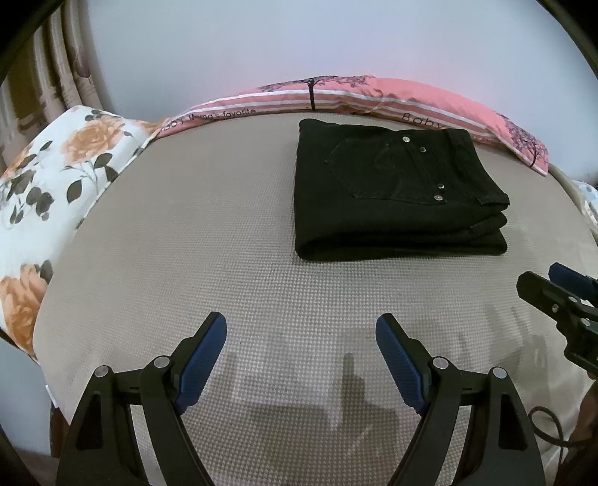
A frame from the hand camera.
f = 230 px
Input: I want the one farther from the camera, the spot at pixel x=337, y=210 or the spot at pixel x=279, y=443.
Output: spot at pixel x=337, y=210
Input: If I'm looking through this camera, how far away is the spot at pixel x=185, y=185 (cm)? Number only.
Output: 30.3
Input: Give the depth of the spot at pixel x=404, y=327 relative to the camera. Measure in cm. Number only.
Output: 17.2
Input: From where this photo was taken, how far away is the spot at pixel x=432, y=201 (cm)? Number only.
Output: 21.4
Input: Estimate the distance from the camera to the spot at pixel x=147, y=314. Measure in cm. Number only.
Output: 18.8
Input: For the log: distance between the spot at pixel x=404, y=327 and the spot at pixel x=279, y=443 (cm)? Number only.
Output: 13.6
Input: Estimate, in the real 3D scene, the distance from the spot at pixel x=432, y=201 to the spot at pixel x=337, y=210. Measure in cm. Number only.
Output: 10.8
